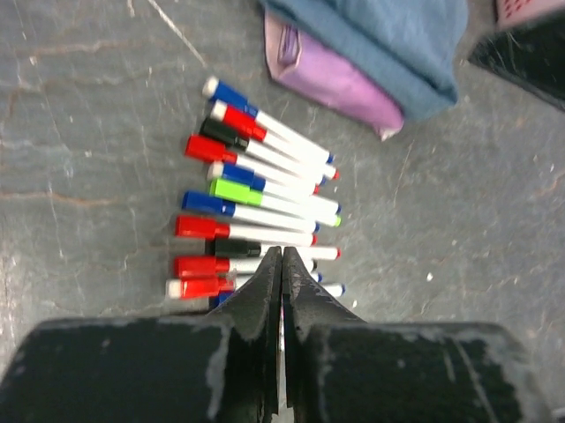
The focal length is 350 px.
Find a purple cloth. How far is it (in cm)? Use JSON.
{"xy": [301, 63], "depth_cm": 24.4}
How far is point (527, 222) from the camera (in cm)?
44.4
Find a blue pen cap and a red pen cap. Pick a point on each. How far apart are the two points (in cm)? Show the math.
Blue pen cap: pixel (195, 200), depth ≈ 21.6 cm
Red pen cap: pixel (191, 226), depth ≈ 21.3 cm
Offset across the image ≈ 1.7 cm
Depth offset = 21.6 − 21.3 = 0.3 cm
Distance = √(offset across the image² + depth offset²) = √(1.7² + 0.3²) = 1.7 cm
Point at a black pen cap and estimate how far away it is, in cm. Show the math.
Location: (213, 128)
Edge pixels: (201, 124), (247, 144)
Apparent span = √((247 − 201)² + (144 − 124)²) = 50 px
Actual span ≈ 3.4 cm
Distance = focal length × actual span / apparent span = 350 × 3.4 / 50 = 23.8 cm
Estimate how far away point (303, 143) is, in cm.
27.1
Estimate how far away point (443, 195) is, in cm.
36.4
